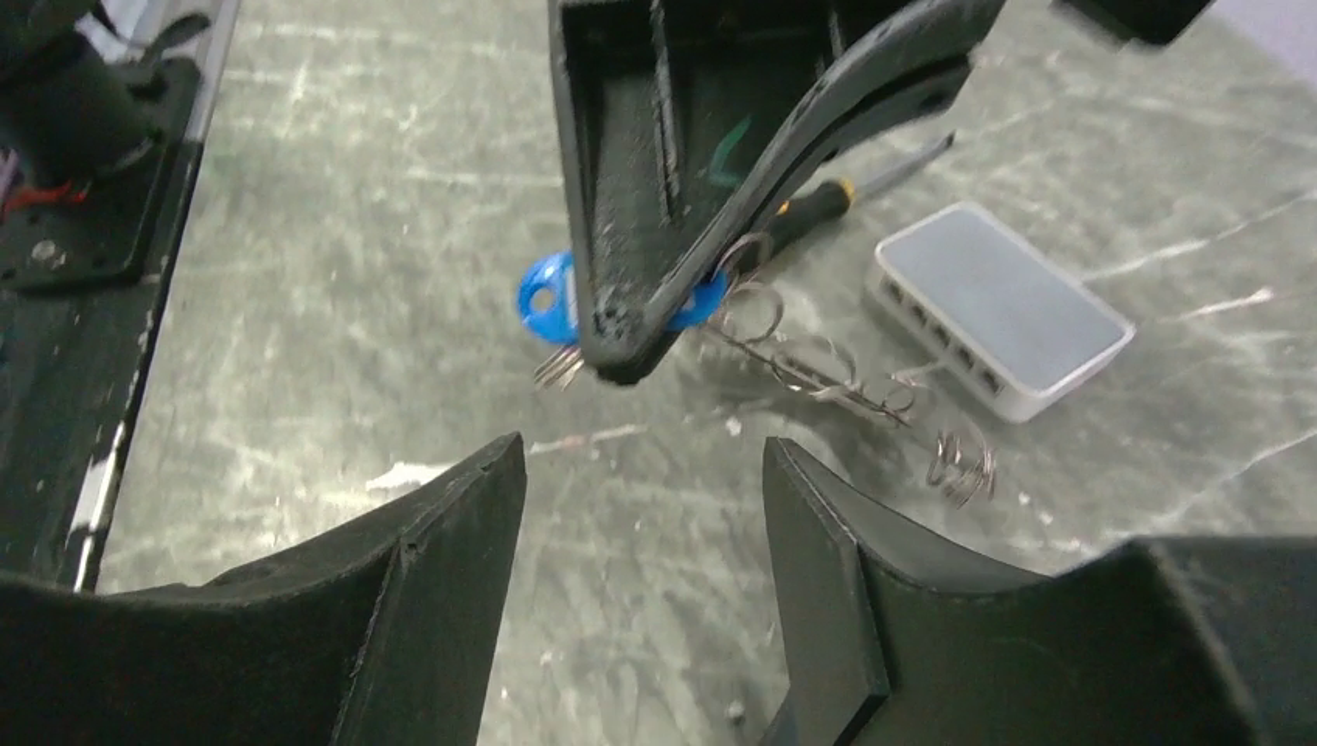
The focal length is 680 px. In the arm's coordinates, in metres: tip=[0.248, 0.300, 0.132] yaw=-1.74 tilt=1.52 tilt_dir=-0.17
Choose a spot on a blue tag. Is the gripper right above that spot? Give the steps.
Blue tag: pixel (550, 280)
Going straight down, the gripper lands at: (649, 621)
Gap right in the image: about -0.023 m
Gap up in the image: about 0.038 m
Image right, in the arm's axes = (cos(yaw), sin(yaw)) = (cos(-1.74), sin(-1.74)) = (-0.168, -0.986)
Image up, in the arm's axes = (-sin(yaw), cos(yaw)) = (0.986, -0.168)
Move = gap right * image right + gap up * image up = -0.023 * (-0.168, -0.986) + 0.038 * (0.986, -0.168) = (0.041, 0.016) m
New position = tip + move = (0.248, 0.300) + (0.041, 0.016) = (0.289, 0.316) m
Distance to move = sqrt(0.041^2 + 0.016^2) = 0.044 m
Lined up (within 0.02 m)? 0.044 >= 0.02, so no
